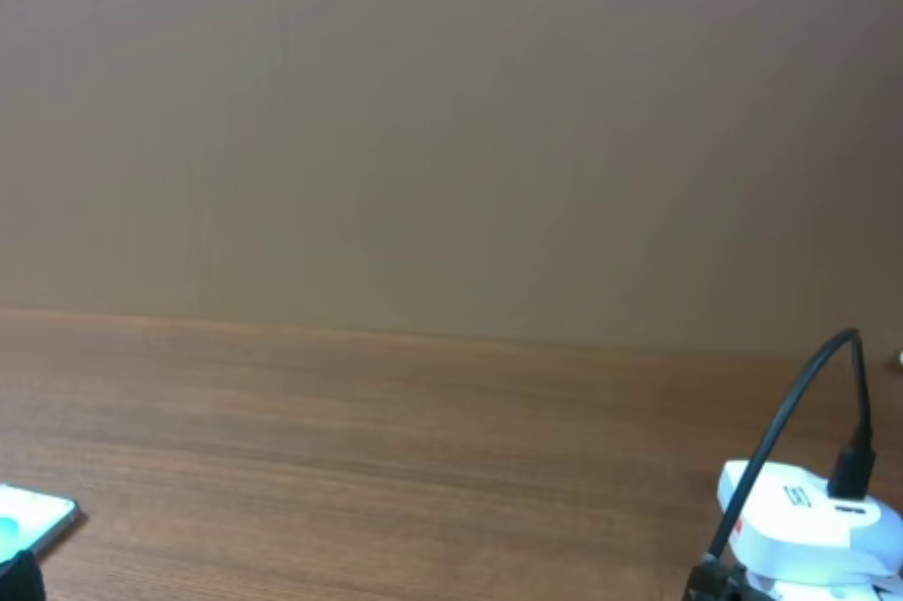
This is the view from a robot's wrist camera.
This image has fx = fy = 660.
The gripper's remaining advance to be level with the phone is 0.23 metres.
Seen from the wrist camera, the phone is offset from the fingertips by 0.20 metres left.
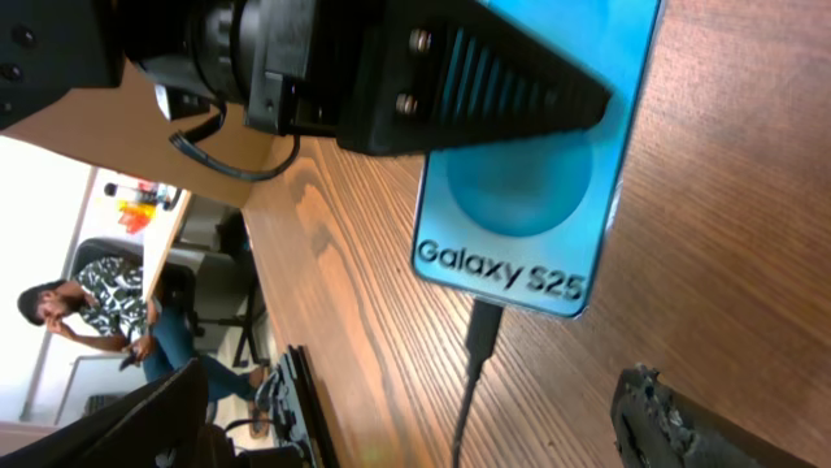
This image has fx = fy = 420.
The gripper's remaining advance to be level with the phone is 0.07 metres.
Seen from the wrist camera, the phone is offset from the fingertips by 0.04 metres right.
